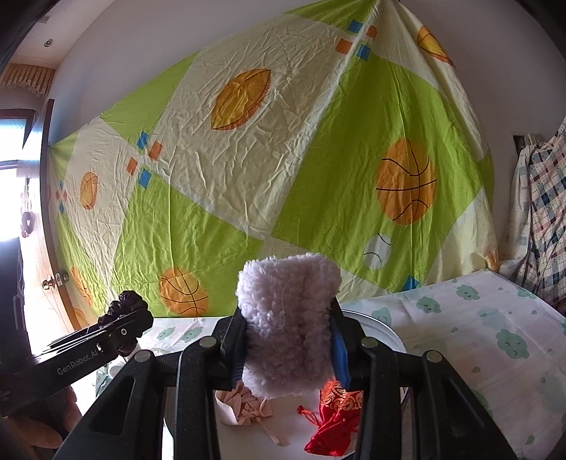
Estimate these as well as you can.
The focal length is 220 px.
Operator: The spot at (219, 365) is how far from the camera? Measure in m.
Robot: Somewhere near 0.067 meters.
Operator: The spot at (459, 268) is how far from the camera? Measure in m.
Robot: Somewhere near 0.371 meters.
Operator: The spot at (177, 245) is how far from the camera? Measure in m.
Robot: Somewhere near 0.463 meters.
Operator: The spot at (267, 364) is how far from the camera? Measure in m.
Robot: Somewhere near 0.089 meters.
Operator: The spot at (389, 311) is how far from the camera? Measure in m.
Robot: Somewhere near 0.351 meters.
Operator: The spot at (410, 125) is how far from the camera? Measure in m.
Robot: Somewhere near 0.347 meters.
